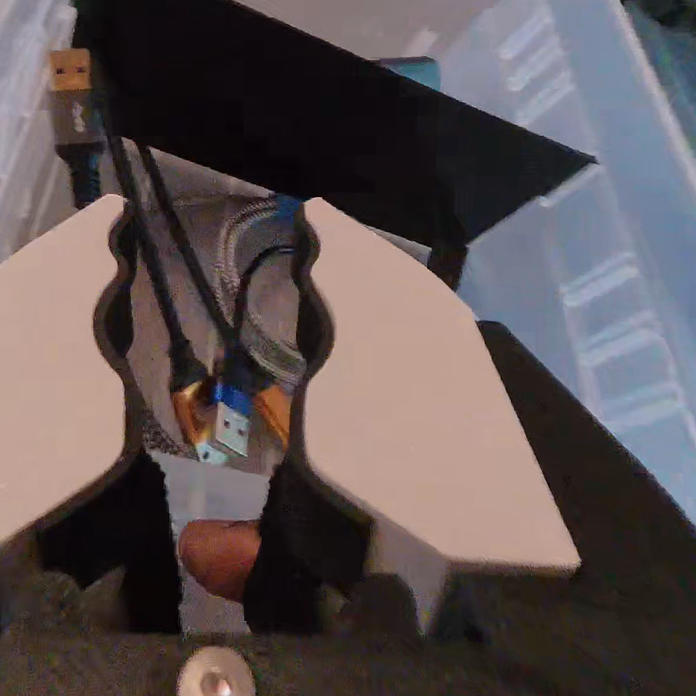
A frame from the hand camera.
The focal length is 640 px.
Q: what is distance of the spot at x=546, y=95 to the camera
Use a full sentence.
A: The spot at x=546, y=95 sits 28.4 centimetres from the camera.
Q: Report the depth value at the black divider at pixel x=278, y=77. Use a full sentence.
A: In camera coordinates, the black divider at pixel x=278, y=77 has a depth of 20.9 centimetres.
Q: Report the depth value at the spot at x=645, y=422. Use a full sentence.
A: The camera is separated from the spot at x=645, y=422 by 22.0 centimetres.
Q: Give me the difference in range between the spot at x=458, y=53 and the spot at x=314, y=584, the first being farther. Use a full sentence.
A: In this image, the spot at x=458, y=53 is behind the spot at x=314, y=584 by roughly 15.7 centimetres.
